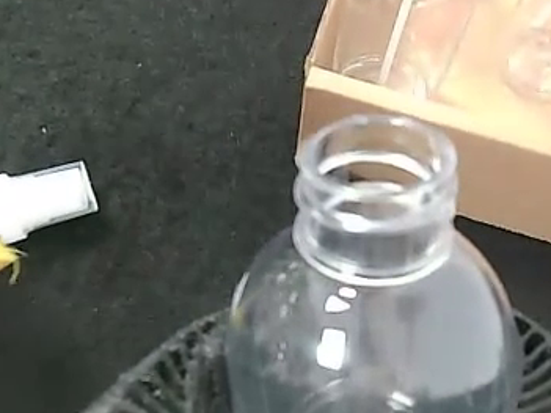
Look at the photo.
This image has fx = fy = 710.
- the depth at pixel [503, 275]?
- 24.4 centimetres
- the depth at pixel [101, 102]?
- 27.3 centimetres
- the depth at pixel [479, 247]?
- 25.0 centimetres
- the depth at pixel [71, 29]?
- 28.7 centimetres
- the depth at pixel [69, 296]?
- 23.9 centimetres
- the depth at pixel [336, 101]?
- 22.1 centimetres
